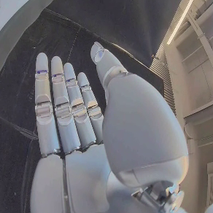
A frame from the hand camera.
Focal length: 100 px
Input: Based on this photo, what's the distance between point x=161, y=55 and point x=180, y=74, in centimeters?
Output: 73.3 centimeters
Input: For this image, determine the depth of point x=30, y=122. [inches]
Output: 22.1 inches
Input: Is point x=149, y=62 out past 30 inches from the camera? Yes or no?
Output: yes
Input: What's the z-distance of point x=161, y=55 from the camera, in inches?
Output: 60.1 inches
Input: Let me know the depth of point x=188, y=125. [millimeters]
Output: 1353 millimeters
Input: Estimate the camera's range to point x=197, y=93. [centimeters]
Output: 169.9 centimeters
